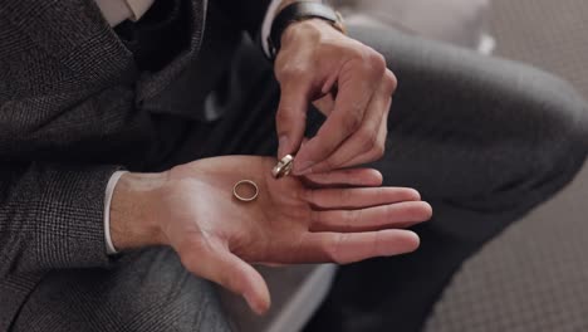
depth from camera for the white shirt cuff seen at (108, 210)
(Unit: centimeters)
69.5 centimeters
